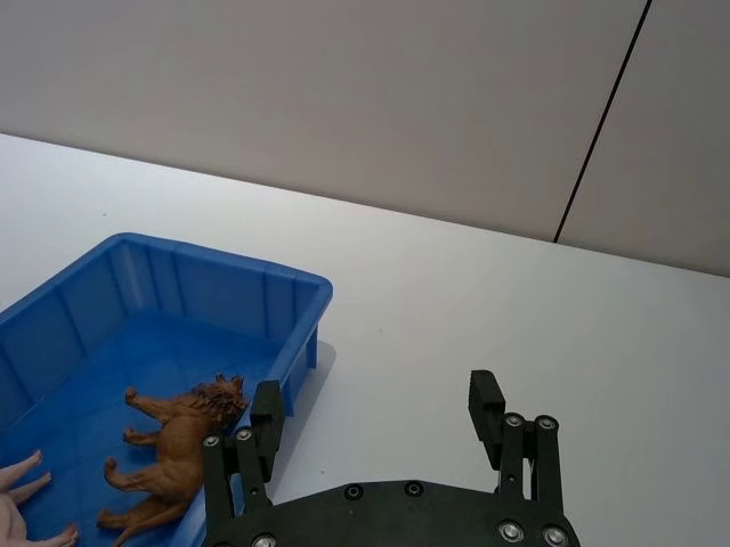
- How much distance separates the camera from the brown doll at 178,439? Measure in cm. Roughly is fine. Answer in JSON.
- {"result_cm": 26}
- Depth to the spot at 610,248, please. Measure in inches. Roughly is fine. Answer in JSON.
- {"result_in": 21}
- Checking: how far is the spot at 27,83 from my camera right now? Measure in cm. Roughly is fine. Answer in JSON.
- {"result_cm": 59}
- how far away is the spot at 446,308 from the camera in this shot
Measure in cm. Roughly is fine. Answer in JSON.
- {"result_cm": 42}
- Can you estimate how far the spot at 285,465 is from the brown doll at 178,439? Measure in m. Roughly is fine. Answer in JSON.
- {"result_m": 0.07}
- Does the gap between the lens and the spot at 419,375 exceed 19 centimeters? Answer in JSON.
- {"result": true}
